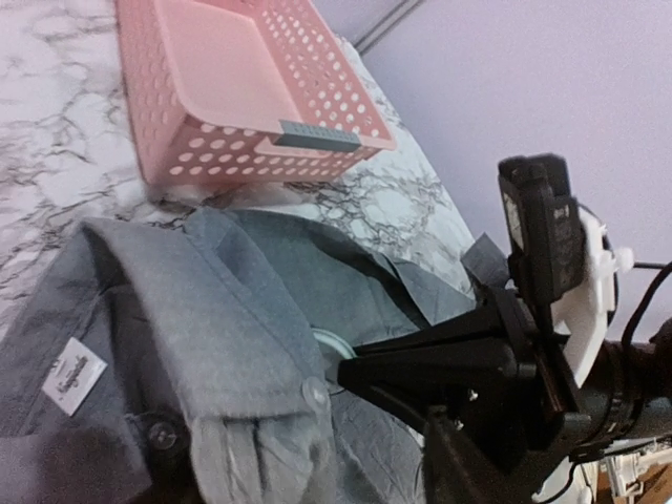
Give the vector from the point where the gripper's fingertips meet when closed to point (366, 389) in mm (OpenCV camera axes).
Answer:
(15, 13, 65)

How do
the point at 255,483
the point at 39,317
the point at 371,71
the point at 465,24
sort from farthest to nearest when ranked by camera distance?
the point at 371,71
the point at 465,24
the point at 39,317
the point at 255,483

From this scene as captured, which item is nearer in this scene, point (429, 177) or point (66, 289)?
point (66, 289)

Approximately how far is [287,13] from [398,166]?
25.8 centimetres

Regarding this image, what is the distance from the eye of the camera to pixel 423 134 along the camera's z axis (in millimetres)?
650

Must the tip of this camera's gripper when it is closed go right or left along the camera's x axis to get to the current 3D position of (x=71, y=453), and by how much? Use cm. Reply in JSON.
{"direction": "left", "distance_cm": 11.6}

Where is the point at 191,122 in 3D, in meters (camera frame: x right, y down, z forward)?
(-0.074, -0.066, 0.171)

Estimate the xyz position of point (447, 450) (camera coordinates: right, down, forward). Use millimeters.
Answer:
(28, 49, 74)

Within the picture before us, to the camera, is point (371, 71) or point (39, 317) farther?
point (371, 71)

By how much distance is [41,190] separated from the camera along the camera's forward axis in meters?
0.163

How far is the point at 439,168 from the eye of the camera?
646mm

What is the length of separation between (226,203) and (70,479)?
0.208 m

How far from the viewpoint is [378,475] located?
216 mm

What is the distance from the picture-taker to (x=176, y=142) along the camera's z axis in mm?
182

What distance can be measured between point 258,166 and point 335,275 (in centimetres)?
10.9

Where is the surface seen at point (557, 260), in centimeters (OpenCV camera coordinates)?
(7.9, 0.5, 11.0)

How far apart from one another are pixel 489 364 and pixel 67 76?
324mm

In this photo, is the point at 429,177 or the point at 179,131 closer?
the point at 179,131

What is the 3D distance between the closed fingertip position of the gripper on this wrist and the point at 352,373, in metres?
0.065

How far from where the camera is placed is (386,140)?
299 mm

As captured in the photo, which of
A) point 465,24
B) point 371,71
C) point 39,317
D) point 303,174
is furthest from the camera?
point 371,71

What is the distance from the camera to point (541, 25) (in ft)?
1.527

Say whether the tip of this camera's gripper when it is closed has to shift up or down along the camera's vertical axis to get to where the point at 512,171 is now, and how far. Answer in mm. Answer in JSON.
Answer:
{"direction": "up", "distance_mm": 79}

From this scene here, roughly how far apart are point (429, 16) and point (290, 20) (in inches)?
14.28

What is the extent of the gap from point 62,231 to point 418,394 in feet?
0.687

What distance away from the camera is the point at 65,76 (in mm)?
196

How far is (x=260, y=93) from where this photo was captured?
343mm
